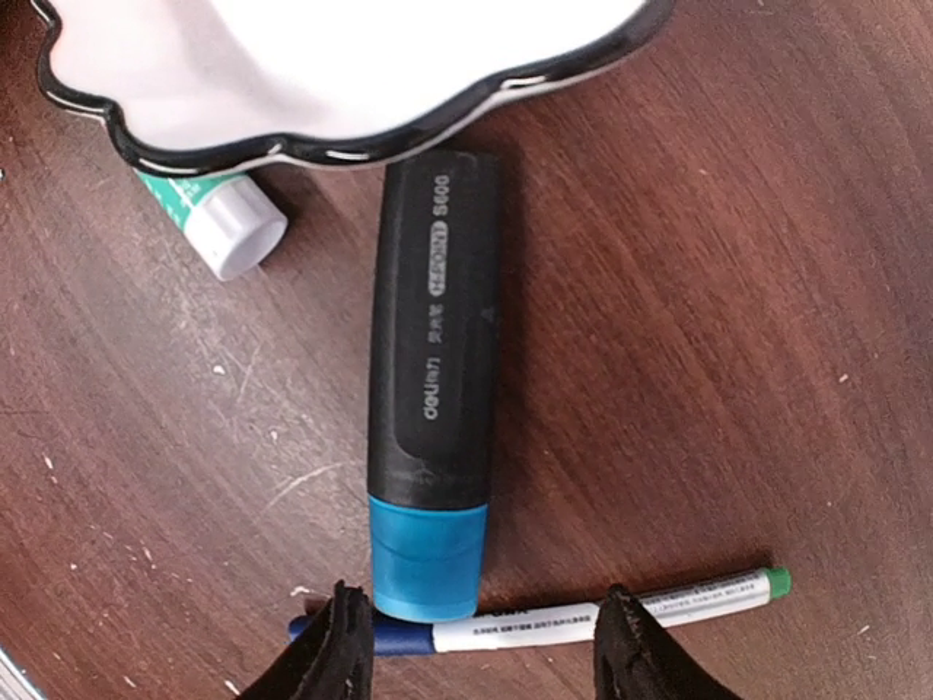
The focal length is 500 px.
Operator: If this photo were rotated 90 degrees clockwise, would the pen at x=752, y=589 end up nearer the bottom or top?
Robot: bottom
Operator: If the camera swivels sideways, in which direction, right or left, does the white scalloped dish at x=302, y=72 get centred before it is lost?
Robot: left
